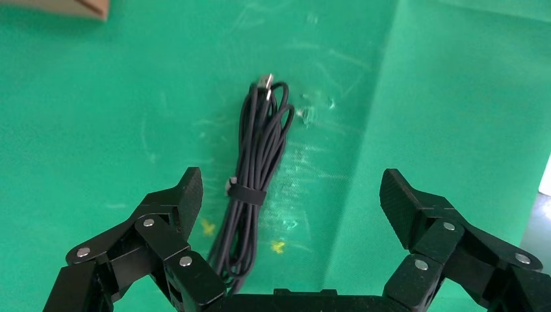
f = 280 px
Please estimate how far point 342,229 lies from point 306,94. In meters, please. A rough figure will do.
approx 0.12 m

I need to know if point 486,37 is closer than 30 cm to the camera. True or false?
true

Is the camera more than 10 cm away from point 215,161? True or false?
true

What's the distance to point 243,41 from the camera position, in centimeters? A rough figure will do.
It's roughly 23 cm from the lens.

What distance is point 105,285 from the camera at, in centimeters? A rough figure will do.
It's 9 cm away.

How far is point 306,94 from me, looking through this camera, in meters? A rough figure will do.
Around 0.23 m.

